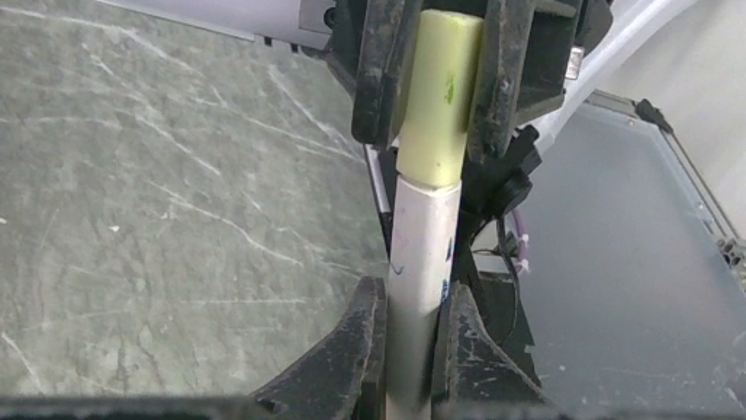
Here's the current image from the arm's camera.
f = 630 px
Determine the physical width of the pale yellow-green pen cap.
~1.1 centimeters.

Please tell me how long the pale yellow-green pen cap is.
~2.8 centimeters.

